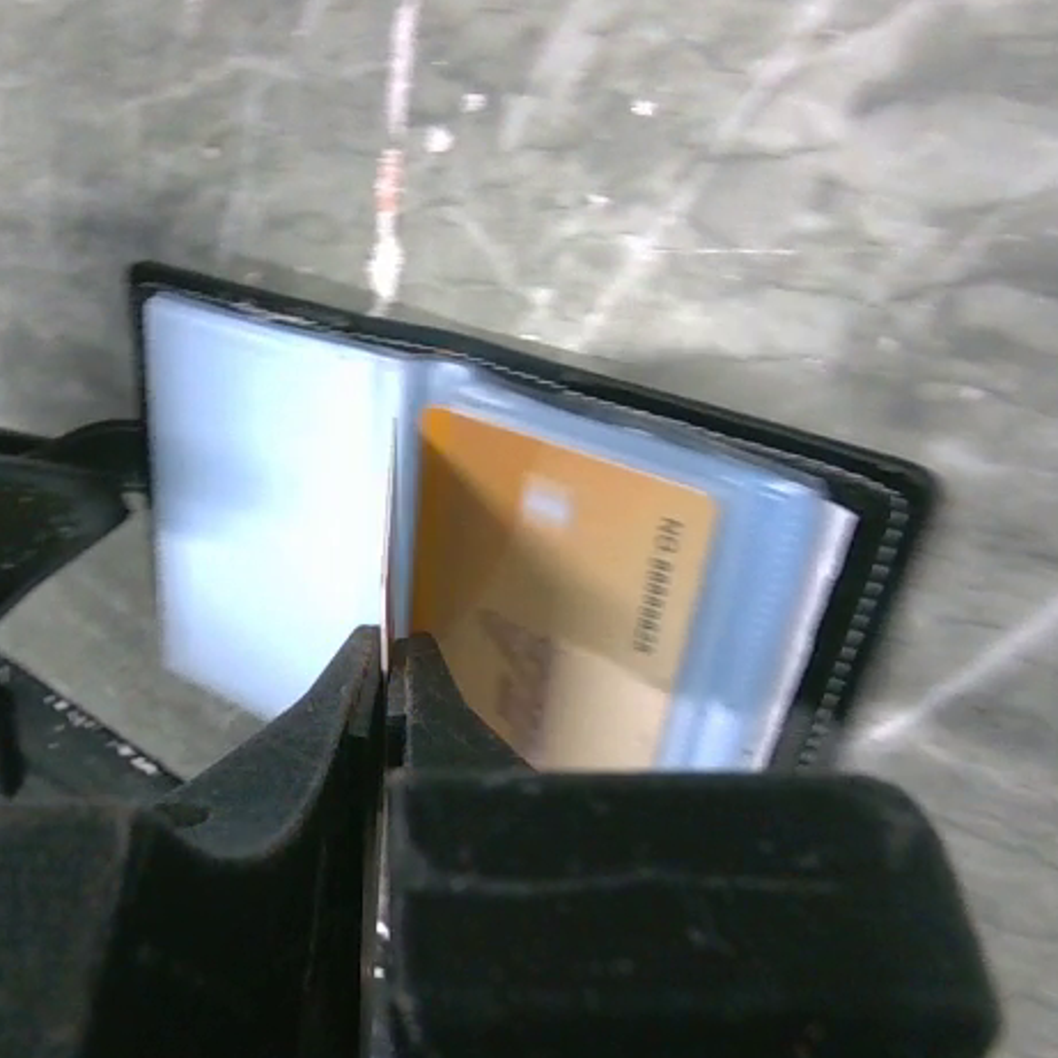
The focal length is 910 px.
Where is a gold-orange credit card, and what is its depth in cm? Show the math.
Position in the image: (558, 556)
Opposite edges: (415, 566), (685, 638)
Size in pixels = sqrt((685 - 415)^2 + (638 - 566)^2) = 279 px
Physical size ≈ 5.0 cm
Distance from the camera = focal length * physical size / size in pixels = 910 * 5.0 / 279 = 16.3 cm
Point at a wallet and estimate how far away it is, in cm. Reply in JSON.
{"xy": [650, 579], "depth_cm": 14.4}
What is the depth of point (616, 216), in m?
0.139
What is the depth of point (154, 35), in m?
0.176
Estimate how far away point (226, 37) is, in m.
0.167
